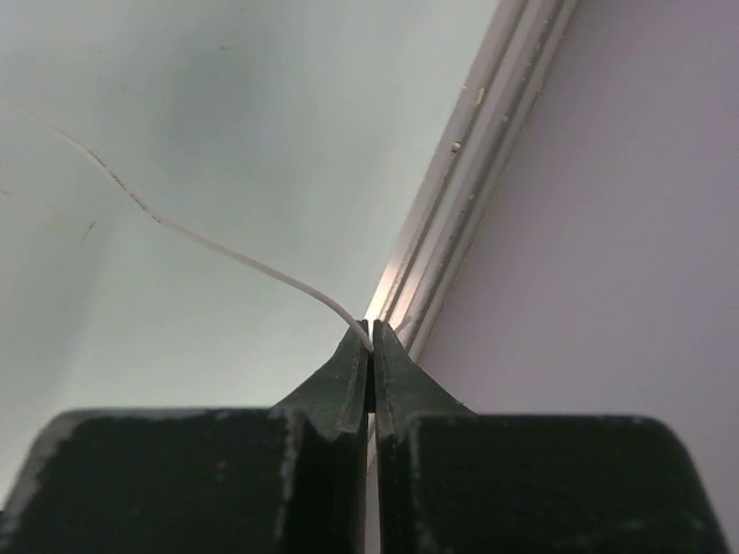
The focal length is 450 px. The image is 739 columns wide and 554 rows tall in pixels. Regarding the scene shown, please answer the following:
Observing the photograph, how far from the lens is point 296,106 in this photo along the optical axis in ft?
0.855

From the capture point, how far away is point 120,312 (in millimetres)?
256

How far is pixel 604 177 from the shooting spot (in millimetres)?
311

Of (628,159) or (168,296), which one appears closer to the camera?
(168,296)

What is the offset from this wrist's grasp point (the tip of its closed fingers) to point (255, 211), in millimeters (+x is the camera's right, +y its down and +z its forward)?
(-69, -57, 117)

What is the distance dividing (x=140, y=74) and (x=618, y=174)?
30.4cm

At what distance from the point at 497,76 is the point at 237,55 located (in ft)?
0.544

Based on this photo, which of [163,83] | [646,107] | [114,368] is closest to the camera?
[163,83]

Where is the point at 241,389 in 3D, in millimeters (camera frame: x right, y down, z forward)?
(-84, 69, 286)

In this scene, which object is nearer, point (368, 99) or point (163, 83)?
point (163, 83)

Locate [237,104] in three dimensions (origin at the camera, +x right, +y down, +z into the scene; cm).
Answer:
(-7.7, -9.9, 25.2)

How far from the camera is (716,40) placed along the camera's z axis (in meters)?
0.294

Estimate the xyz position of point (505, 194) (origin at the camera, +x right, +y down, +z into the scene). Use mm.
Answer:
(93, -62, 324)

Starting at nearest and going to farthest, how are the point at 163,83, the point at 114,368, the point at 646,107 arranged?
1. the point at 163,83
2. the point at 114,368
3. the point at 646,107

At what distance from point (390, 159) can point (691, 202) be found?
211 mm

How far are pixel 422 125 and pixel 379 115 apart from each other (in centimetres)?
2.8

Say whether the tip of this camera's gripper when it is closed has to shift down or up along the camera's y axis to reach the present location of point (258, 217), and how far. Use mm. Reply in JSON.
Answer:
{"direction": "up", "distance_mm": 54}

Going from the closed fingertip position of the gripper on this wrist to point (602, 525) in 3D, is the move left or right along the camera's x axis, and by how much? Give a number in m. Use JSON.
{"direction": "right", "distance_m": 0.016}

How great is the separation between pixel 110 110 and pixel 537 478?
27.4 cm

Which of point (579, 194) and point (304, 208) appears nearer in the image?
point (304, 208)

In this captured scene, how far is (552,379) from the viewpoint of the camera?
33.5 cm

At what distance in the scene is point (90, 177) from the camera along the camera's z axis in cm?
23.9

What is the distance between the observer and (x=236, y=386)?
0.933 feet

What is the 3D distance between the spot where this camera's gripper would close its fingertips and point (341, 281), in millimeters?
143

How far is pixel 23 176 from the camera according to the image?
9.06 inches

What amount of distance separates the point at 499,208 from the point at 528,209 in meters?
0.020

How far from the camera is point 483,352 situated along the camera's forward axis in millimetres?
337
